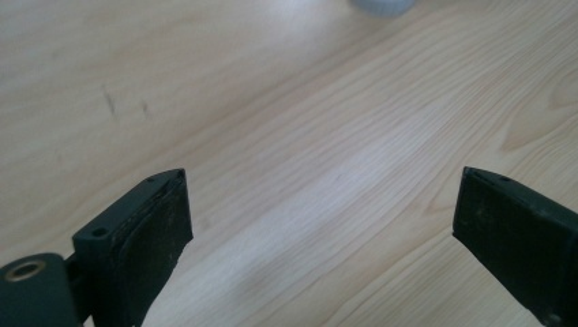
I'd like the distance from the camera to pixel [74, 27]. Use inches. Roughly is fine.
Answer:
10 inches
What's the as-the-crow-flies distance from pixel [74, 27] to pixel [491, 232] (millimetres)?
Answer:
322 millimetres
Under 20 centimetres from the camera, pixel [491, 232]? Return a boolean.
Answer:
true
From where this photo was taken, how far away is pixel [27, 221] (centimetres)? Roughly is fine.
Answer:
18 centimetres
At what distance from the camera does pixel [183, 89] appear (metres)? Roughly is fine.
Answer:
0.22 metres
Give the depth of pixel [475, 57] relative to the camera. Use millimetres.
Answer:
228 millimetres
